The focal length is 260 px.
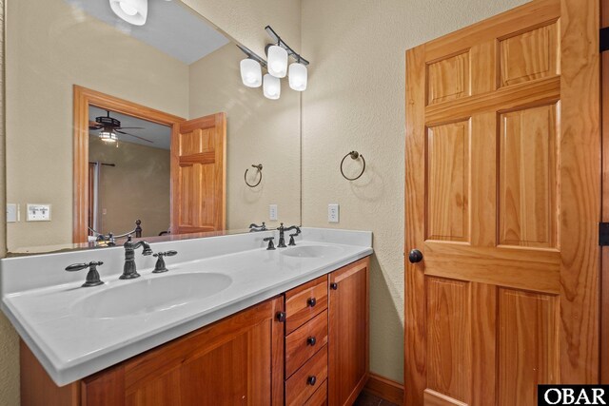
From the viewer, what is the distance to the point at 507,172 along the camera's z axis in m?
1.11

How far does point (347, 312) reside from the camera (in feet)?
4.26

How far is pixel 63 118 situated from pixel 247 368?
97 centimetres

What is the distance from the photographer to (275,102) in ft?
5.87

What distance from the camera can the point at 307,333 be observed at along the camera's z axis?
3.24ft

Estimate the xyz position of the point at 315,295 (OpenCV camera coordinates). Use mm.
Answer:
(44, 374, 1046)

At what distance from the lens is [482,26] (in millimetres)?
1151

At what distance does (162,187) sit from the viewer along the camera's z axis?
111 cm

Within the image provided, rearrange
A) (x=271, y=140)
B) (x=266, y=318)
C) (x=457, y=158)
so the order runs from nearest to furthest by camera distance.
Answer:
(x=266, y=318) < (x=457, y=158) < (x=271, y=140)

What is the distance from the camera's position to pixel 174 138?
1148mm

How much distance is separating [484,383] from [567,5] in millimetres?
1578

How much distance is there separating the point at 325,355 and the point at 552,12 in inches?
65.7

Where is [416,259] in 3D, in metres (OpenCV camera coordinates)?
(0.56, 0.28, 1.30)

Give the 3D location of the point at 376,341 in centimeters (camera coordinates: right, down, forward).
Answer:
(43, 83, 154)

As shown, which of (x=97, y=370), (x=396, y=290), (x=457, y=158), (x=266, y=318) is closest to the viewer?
(x=97, y=370)

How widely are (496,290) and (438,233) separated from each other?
33 cm

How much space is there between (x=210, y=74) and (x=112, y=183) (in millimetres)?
719

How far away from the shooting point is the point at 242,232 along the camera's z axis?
1.50m

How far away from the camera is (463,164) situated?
1.21 metres

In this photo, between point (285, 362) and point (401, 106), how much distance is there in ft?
4.52

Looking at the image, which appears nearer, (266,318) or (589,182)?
(266,318)

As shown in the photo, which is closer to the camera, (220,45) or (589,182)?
(589,182)

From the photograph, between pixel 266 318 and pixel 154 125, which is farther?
pixel 154 125
